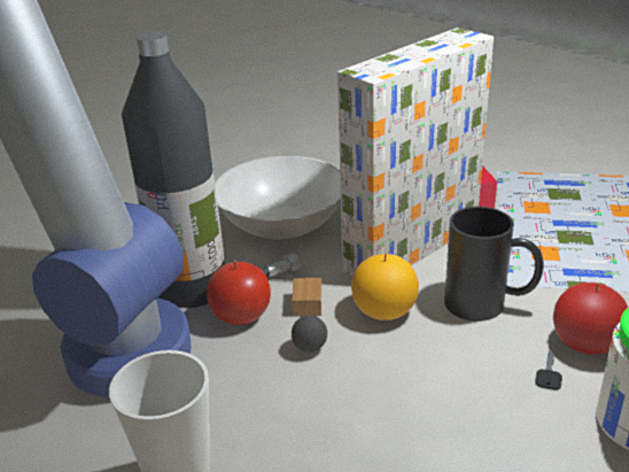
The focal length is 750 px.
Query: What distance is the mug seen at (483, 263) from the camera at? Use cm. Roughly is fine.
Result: I'd estimate 80 cm.
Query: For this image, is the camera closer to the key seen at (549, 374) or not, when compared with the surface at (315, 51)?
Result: yes
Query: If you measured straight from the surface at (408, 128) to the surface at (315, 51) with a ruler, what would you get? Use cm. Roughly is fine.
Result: The distance is about 89 cm.
